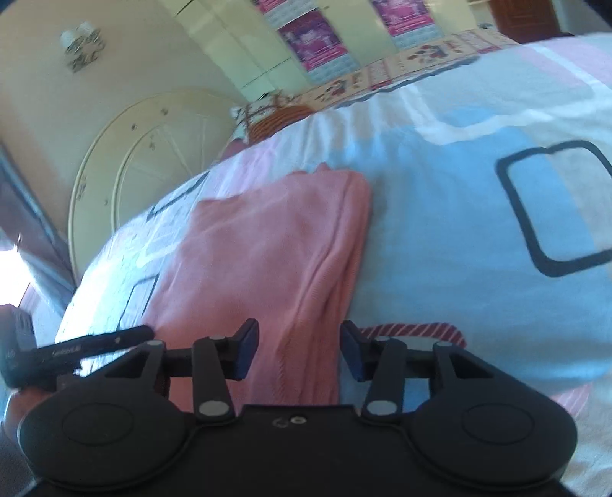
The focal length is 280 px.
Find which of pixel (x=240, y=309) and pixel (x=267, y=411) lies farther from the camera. pixel (x=240, y=309)
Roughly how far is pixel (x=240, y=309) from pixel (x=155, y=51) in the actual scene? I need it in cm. 219.1 cm
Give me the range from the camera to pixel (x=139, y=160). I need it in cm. 125.1 cm
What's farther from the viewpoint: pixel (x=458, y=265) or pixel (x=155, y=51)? pixel (x=155, y=51)
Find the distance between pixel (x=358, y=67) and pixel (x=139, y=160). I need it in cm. 171.9 cm
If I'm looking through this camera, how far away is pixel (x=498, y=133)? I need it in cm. 18.4 cm
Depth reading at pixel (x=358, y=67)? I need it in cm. 181.7 cm
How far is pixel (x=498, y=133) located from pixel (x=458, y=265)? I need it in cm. 13.9 cm
